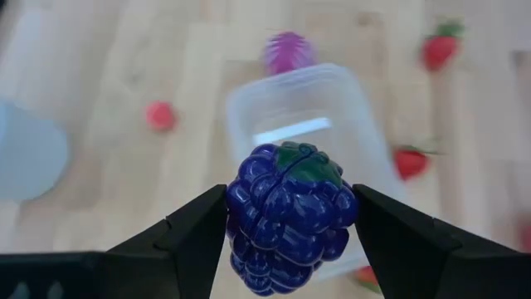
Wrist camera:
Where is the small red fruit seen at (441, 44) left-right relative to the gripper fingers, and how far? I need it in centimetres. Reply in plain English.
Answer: In the left-right direction, the small red fruit seen at (441, 44) is displaced from the claw by 17.4 centimetres to the right.
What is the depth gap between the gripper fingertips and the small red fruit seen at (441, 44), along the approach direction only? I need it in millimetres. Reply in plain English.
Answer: The approach depth from the fingertips to the small red fruit seen at (441, 44) is about 208 millimetres.
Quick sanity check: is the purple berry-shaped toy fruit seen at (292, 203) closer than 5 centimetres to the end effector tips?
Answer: Yes
